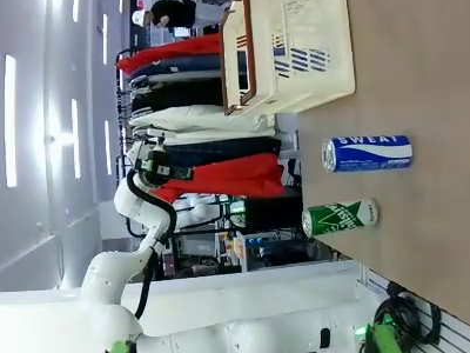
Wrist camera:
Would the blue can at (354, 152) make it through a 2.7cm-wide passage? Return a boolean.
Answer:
False
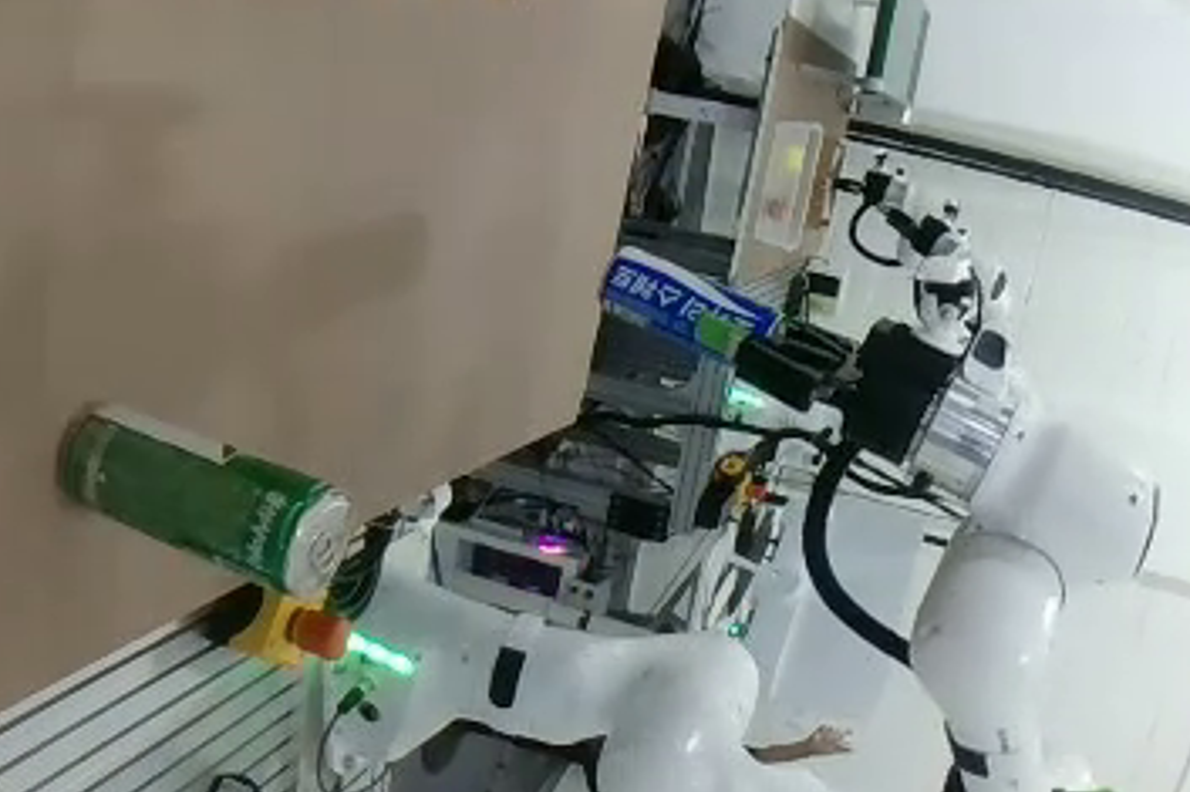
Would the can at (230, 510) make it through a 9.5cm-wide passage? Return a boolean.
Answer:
True
